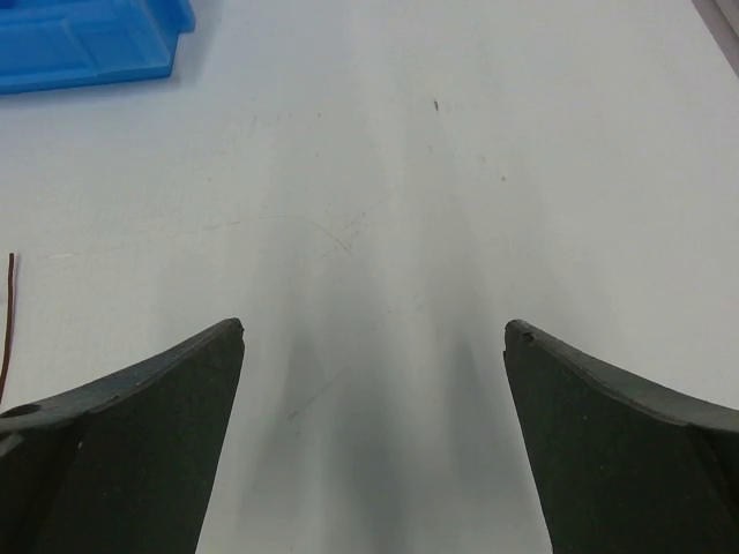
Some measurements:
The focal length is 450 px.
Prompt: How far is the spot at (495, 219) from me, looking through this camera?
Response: ~22.7 centimeters

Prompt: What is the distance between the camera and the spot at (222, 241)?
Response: ~23.1 centimeters

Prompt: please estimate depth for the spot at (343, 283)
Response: ~21.7 centimeters

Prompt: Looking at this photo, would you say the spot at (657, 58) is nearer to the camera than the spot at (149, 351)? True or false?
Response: false

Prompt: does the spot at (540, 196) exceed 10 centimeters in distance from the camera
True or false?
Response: true

